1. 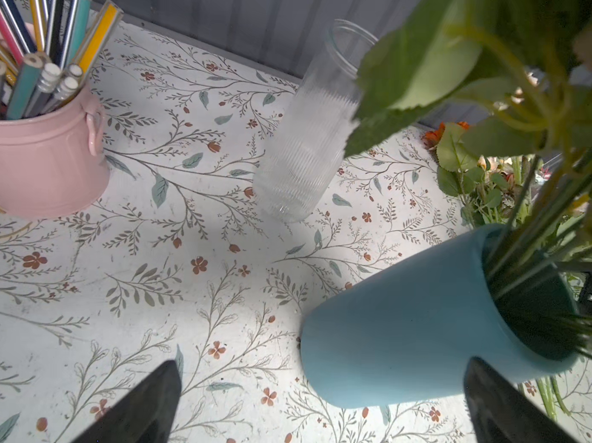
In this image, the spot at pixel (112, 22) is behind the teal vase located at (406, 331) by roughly 3 centimeters.
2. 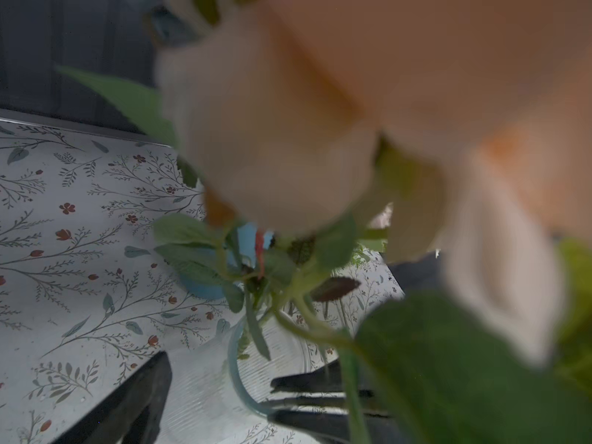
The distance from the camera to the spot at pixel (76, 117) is 43 centimeters.
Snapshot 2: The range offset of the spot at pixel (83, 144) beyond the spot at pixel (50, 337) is 14 centimeters.
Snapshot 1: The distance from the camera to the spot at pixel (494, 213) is 49 centimeters.
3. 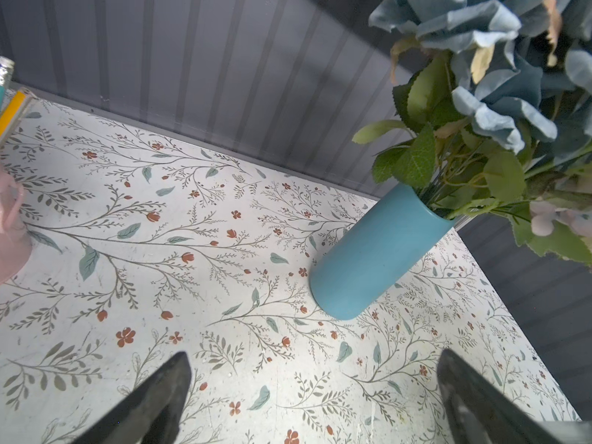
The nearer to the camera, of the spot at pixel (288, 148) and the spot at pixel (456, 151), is the spot at pixel (456, 151).
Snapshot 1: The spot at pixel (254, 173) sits 36 centimeters from the camera.
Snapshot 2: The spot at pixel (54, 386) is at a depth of 24 centimeters.
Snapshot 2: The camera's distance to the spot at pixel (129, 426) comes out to 7 centimeters.
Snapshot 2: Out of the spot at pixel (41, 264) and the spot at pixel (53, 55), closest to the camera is the spot at pixel (41, 264).
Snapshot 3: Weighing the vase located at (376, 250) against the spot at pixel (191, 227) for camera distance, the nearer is the vase located at (376, 250).
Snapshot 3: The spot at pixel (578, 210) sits 18 centimeters from the camera.
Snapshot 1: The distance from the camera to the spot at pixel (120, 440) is 8 centimeters.
